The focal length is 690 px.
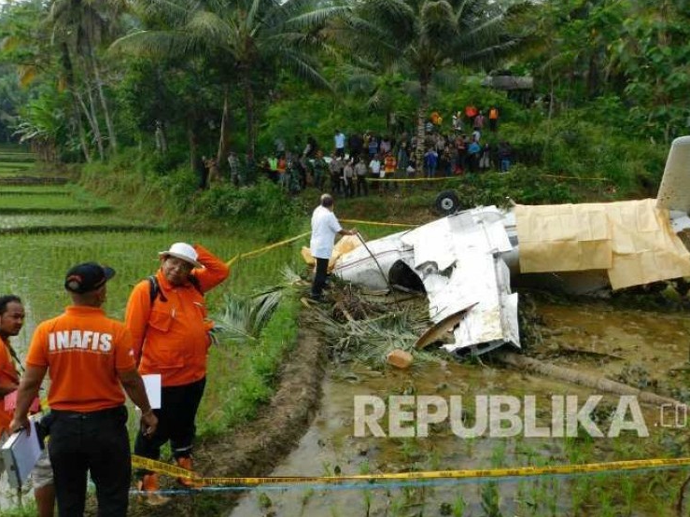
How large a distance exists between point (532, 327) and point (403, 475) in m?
4.21

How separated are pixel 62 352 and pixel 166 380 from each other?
3.17 feet

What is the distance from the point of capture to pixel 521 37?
1726 cm

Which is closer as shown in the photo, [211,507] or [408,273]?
[211,507]

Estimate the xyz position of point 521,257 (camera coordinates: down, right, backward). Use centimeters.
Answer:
(-2, 234, -913)

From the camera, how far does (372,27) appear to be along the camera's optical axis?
16.8 metres

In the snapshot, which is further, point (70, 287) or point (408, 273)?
point (408, 273)

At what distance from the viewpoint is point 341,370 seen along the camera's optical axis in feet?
24.1

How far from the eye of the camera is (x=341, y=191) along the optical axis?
18.2 metres

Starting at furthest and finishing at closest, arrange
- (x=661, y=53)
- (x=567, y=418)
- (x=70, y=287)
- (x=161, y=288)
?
(x=661, y=53)
(x=567, y=418)
(x=161, y=288)
(x=70, y=287)

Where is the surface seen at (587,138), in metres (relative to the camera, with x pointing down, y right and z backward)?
(-3.44, 6.96, -19.81)

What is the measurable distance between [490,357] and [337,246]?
3510mm

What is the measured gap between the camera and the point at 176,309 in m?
4.21

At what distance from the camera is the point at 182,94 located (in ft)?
67.9

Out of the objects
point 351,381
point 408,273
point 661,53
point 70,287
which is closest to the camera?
point 70,287

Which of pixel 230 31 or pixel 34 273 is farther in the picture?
pixel 230 31

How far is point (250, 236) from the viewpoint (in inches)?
684

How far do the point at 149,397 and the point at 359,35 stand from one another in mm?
14496

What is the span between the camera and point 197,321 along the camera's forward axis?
4.30 meters

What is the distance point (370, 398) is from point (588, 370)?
95.5 inches

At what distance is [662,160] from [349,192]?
9068 millimetres

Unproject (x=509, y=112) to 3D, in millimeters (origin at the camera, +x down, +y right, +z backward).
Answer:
(-4907, 5517, -23151)

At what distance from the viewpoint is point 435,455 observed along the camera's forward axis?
515 centimetres
